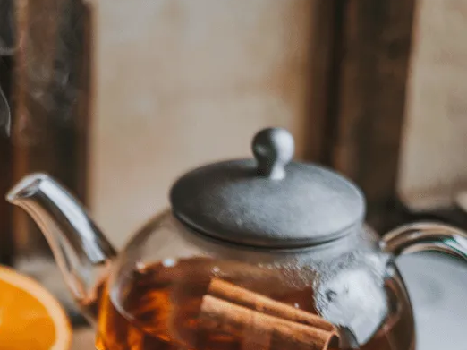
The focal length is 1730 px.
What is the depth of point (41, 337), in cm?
82.9
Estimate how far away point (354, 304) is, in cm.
71.0
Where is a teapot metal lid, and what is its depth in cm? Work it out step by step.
Pixel: (268, 198)
Endpoints: (169, 194), (363, 202)
Size in the image = √((363 - 169)² + (202 - 194)²) = 194 px
Real size ≈ 7.9 cm
Distance = focal length × real size / size in the image = 1730 × 7.9 / 194 = 70.4 cm
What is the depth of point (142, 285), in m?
0.739
